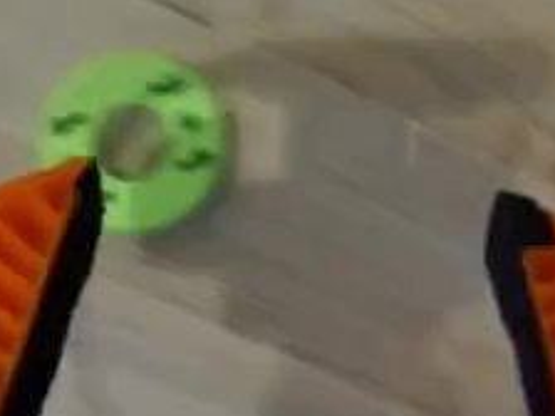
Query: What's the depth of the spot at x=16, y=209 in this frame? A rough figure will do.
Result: 190 millimeters
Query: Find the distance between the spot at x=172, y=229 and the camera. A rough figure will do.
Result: 456 millimeters
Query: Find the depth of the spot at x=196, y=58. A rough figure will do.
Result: 447 millimeters
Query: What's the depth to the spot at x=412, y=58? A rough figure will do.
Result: 456 millimeters
